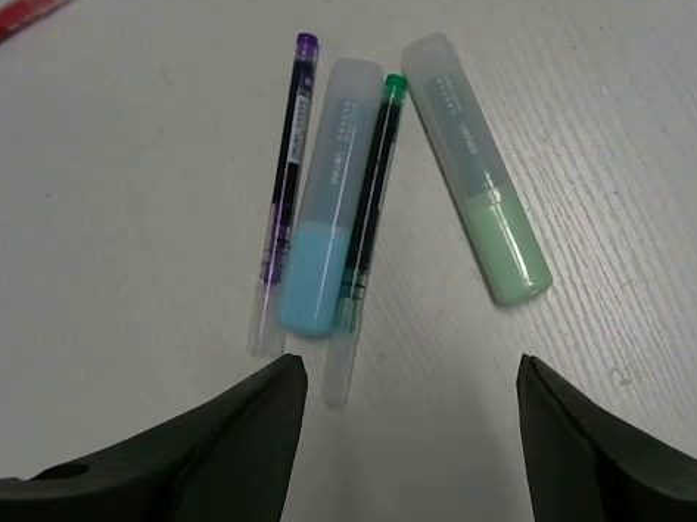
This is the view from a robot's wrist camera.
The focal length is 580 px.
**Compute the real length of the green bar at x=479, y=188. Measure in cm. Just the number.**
11.9

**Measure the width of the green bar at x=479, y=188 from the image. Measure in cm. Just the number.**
2.5

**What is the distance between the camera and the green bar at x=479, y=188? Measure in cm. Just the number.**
23.2

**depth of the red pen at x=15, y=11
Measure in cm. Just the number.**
26.9

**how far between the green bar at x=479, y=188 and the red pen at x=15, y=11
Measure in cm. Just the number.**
23.7

